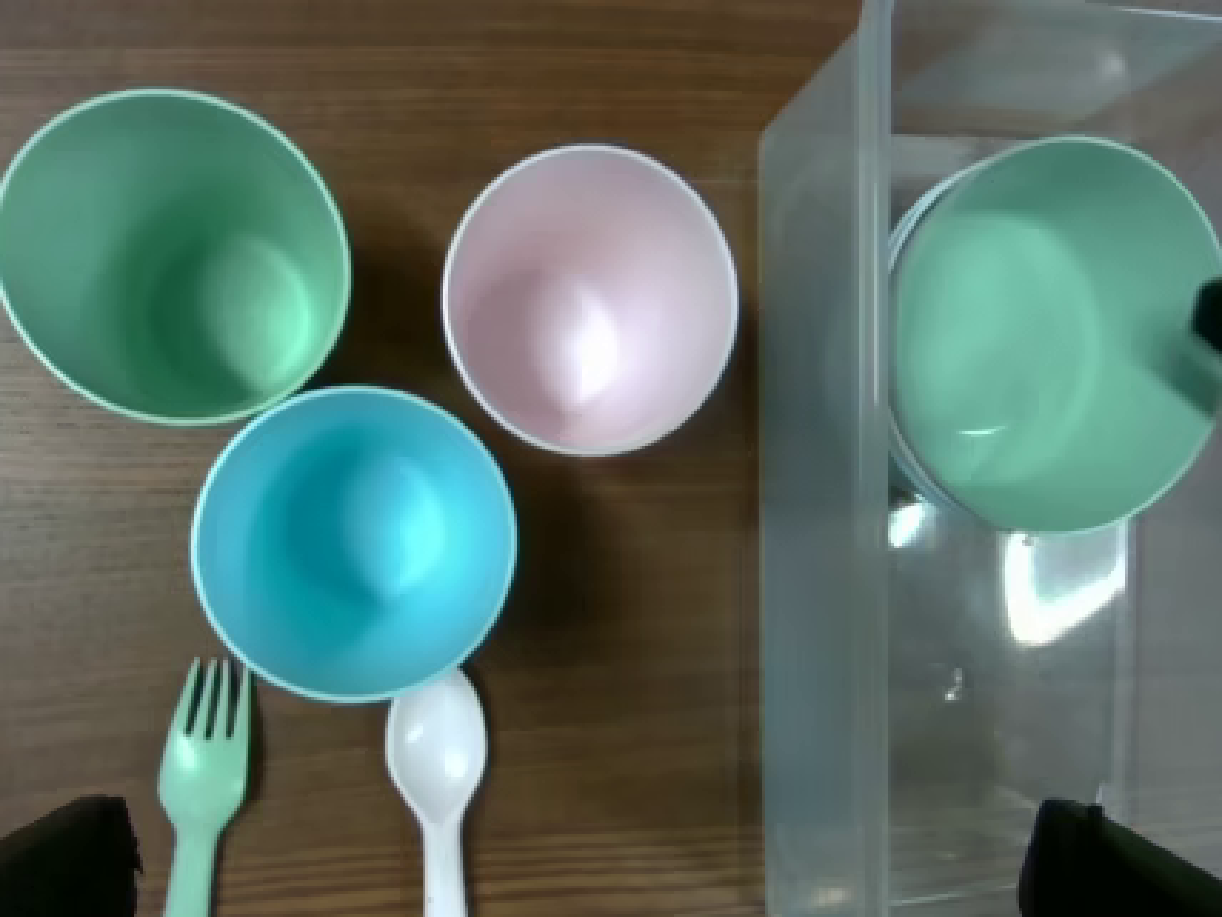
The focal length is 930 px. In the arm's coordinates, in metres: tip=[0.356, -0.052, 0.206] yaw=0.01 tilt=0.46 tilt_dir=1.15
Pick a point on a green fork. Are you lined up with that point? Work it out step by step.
Green fork: at (212, 727)
Where the gripper would land: (467, 629)
Gap right in the picture ~ -0.073 m
Gap up in the picture ~ -0.042 m
Picture right, in the arm's axes = (cos(yaw), sin(yaw)) = (cos(0.01), sin(0.01)) = (1.000, 0.010)
Picture up, in the arm's axes = (-sin(yaw), cos(yaw)) = (-0.010, 1.000)
Move = gap right * picture right + gap up * picture up = -0.073 * (1.000, 0.010) + (-0.042) * (-0.010, 1.000) = (-0.073, -0.043) m
New position = tip + move = (0.356, -0.052) + (-0.073, -0.043) = (0.283, -0.095) m
Distance to move = sqrt((-0.073)**2 + (-0.043)**2) = 0.085 m
Lined up (within 0.02 m)? 0.085 >= 0.02, so no
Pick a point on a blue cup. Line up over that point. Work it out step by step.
Blue cup: at (358, 529)
Where the gripper would land: (467, 629)
Gap right in the picture ~ -0.029 m
Gap up in the picture ~ 0.020 m
Picture right, in the arm's axes = (cos(yaw), sin(yaw)) = (cos(0.01), sin(0.01)) = (1.000, 0.010)
Picture up, in the arm's axes = (-sin(yaw), cos(yaw)) = (-0.010, 1.000)
Move = gap right * picture right + gap up * picture up = -0.029 * (1.000, 0.010) + 0.020 * (-0.010, 1.000) = (-0.029, 0.020) m
New position = tip + move = (0.356, -0.052) + (-0.029, 0.020) = (0.327, -0.032) m
Distance to move = sqrt((-0.029)**2 + 0.020**2) = 0.035 m
Lined up before moving (within 0.02 m)? 0.035 >= 0.02, so no
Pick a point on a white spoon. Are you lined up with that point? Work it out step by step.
White spoon: at (432, 727)
Where the gripper would land: (467, 629)
Gap right in the picture ~ -0.004 m
Gap up in the picture ~ -0.045 m
Picture right, in the arm's axes = (cos(yaw), sin(yaw)) = (cos(0.01), sin(0.01)) = (1.000, 0.010)
Picture up, in the arm's axes = (-sin(yaw), cos(yaw)) = (-0.010, 1.000)
Move = gap right * picture right + gap up * picture up = -0.004 * (1.000, 0.010) + (-0.045) * (-0.010, 1.000) = (-0.004, -0.045) m
New position = tip + move = (0.356, -0.052) + (-0.004, -0.045) = (0.352, -0.097) m
Distance to move = sqrt((-0.004)**2 + (-0.045)**2) = 0.045 m
Lined up (within 0.02 m)? 0.045 >= 0.02, so no
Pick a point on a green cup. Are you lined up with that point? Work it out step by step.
Green cup: at (1054, 395)
Where the gripper would land: (467, 629)
Gap right in the picture ~ 0.215 m
Gap up in the picture ~ 0.069 m
Picture right, in the arm's axes = (cos(yaw), sin(yaw)) = (cos(0.01), sin(0.01)) = (1.000, 0.010)
Picture up, in the arm's axes = (-sin(yaw), cos(yaw)) = (-0.010, 1.000)
Move = gap right * picture right + gap up * picture up = 0.215 * (1.000, 0.010) + 0.069 * (-0.010, 1.000) = (0.214, 0.071) m
New position = tip + move = (0.356, -0.052) + (0.214, 0.071) = (0.570, 0.019) m
Distance to move = sqrt(0.214**2 + 0.071**2) = 0.225 m
Lined up (within 0.02 m)? 0.225 >= 0.02, so no
